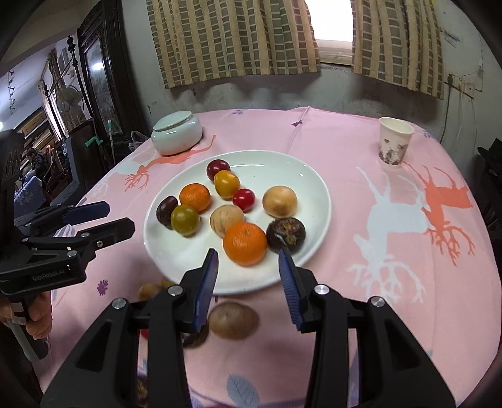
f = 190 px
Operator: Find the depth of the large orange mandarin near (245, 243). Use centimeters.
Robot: 18.8 cm
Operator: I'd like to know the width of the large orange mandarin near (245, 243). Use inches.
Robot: 1.8 in
